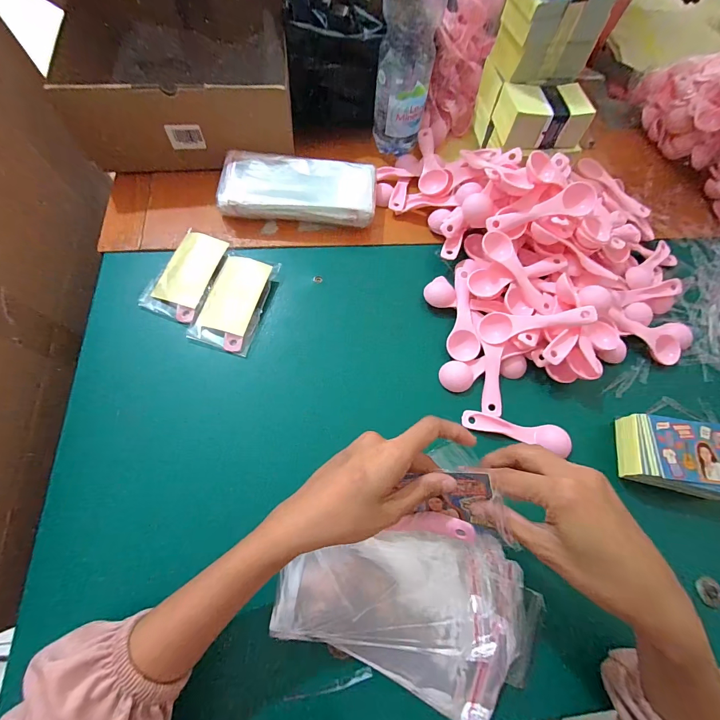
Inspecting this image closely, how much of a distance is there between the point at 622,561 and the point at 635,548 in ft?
0.044

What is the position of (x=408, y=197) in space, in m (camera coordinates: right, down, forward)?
(0.067, -0.221, 0.476)

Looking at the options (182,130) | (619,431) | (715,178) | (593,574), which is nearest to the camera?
(593,574)

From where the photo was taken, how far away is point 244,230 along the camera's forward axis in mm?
445

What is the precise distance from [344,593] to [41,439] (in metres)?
0.365

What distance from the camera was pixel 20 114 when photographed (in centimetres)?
37.9

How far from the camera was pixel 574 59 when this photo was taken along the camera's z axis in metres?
0.406

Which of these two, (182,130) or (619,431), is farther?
(182,130)

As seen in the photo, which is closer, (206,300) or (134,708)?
(134,708)

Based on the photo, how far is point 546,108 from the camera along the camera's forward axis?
15.37 inches

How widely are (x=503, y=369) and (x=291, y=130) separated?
414 millimetres

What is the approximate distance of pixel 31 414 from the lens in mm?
376

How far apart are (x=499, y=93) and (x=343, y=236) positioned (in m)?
0.251

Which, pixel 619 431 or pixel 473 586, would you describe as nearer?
pixel 473 586

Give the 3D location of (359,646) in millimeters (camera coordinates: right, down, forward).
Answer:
(0, 234, 286)

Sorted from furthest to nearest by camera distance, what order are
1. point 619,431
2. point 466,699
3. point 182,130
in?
1. point 182,130
2. point 619,431
3. point 466,699

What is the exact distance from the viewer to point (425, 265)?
0.451 meters

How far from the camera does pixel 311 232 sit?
0.451 m

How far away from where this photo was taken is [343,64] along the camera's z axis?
447 millimetres

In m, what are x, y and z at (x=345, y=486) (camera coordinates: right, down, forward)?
(-0.009, 0.081, 0.224)

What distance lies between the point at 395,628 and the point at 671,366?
41.7 cm

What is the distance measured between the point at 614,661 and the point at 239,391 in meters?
0.397

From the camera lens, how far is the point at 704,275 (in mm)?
468
